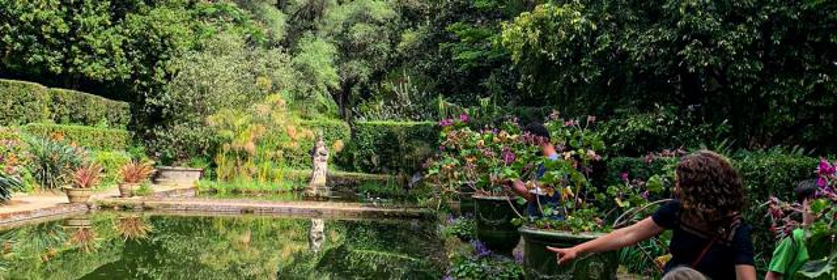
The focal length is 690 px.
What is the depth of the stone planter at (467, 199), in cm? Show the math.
Opposite edges: (466, 186), (466, 216)
Physical span ~ 36.9 cm
Span in pixels = 216 - 186 = 30 px
Depth = focal length * physical span / span in pixels = 690 * 36.9 / 30 = 848.7 cm
